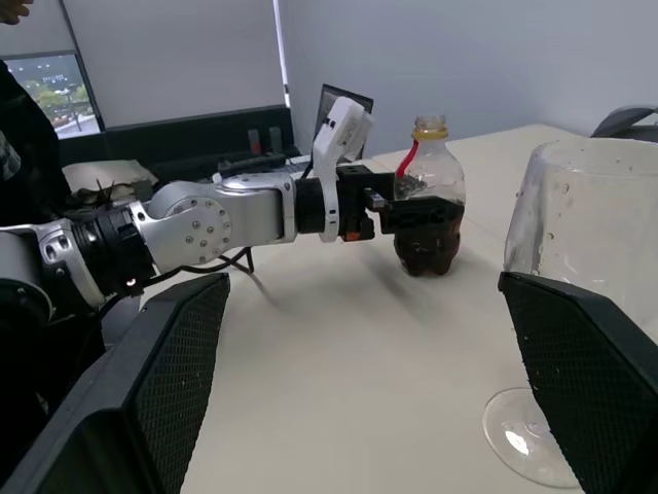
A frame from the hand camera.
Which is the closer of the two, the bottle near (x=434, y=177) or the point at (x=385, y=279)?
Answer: the bottle near (x=434, y=177)
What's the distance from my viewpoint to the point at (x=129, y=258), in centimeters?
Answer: 28.7 centimeters
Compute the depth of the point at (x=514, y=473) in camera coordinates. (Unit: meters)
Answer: 0.226 meters
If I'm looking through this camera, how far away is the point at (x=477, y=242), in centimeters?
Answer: 44.5 centimeters
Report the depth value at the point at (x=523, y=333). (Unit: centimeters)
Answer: 9.3 centimeters
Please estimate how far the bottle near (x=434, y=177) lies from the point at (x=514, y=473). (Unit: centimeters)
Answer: 22.0 centimeters
